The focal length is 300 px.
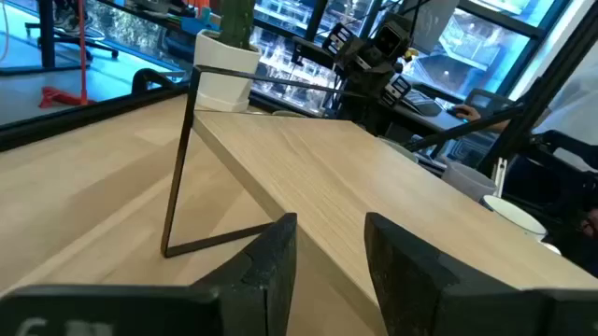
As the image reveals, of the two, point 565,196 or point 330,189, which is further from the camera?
point 565,196

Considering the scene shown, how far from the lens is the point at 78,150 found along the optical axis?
37.5 cm

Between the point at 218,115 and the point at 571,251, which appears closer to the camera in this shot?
the point at 218,115

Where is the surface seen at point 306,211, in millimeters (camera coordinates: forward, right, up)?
(171, 2, -23)

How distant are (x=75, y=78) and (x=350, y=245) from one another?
336.2 centimetres

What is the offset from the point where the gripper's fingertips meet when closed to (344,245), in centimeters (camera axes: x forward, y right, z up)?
(4.9, 1.2, -2.0)

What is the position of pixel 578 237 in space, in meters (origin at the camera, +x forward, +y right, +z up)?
(0.762, 0.706, -0.170)

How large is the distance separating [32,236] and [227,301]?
1.031ft

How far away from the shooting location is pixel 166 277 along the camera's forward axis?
0.274 m

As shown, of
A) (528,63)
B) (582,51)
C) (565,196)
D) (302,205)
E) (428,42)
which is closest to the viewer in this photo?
(302,205)

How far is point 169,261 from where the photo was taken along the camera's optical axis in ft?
0.950

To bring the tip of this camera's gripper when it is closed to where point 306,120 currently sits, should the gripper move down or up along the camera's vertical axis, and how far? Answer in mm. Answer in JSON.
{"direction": "up", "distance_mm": 71}

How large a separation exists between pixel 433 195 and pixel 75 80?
3.304 m

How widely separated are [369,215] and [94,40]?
12.582ft

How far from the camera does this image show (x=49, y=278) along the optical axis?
0.768ft

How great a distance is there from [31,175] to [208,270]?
216mm

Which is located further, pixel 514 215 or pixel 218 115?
pixel 514 215

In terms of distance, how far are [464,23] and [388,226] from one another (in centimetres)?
205.7

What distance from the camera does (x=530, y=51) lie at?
67.21 inches

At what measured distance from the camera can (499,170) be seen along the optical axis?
70.8cm

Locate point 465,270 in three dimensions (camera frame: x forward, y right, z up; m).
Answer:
(0.065, 0.036, -0.022)

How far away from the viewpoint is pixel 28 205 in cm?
28.3

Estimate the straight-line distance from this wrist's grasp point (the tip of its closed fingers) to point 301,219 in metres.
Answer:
0.055

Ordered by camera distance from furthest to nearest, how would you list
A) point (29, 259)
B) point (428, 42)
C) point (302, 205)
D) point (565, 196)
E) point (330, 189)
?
point (428, 42) → point (565, 196) → point (29, 259) → point (330, 189) → point (302, 205)

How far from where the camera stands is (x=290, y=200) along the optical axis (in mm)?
175

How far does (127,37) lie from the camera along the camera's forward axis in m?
2.927

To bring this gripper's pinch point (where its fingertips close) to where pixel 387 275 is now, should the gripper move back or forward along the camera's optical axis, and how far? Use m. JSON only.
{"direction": "back", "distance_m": 0.026}
